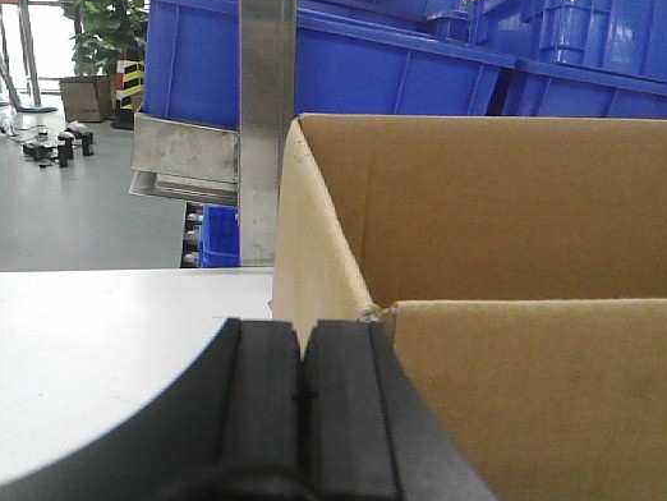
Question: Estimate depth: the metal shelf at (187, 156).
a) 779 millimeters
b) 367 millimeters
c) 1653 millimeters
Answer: a) 779 millimeters

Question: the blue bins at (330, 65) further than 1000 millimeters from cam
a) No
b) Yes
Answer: a) No

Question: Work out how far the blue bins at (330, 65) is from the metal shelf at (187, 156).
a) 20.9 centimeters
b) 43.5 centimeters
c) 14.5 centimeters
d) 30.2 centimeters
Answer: a) 20.9 centimeters

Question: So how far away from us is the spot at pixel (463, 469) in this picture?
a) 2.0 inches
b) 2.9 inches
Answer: b) 2.9 inches

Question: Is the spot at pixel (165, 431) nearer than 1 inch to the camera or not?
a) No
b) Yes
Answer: a) No

